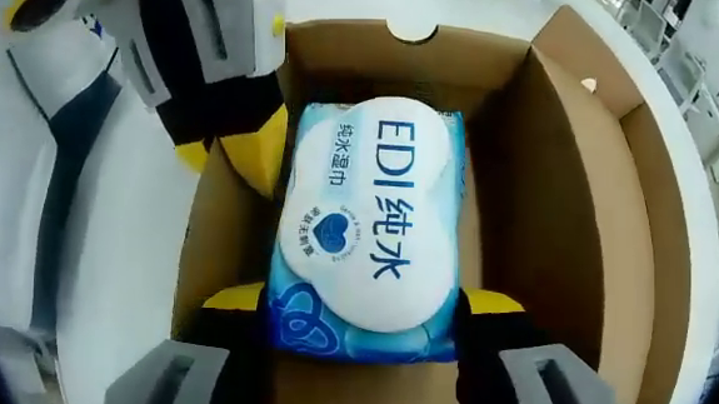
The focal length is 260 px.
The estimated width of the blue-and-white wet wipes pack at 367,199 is 7.5 cm.
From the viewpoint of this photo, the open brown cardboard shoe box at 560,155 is 9.8 cm away.
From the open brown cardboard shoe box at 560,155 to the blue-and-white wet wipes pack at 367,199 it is 9.7 cm.
